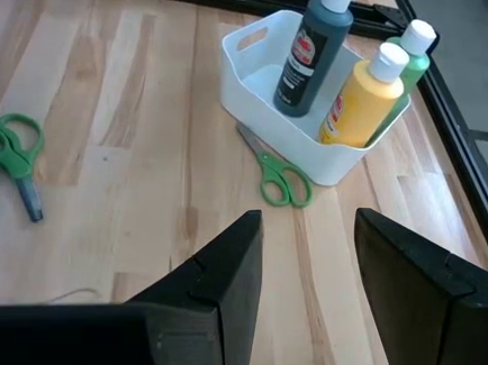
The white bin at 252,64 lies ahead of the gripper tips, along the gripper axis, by 38.9 centimeters.
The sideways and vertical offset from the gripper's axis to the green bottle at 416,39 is 11.6 centimeters to the right and 4.9 centimeters up.
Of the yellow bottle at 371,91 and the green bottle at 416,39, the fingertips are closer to the yellow bottle.
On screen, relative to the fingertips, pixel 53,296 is lower.
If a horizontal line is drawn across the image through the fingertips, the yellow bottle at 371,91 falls above it.
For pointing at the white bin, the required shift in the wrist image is up.
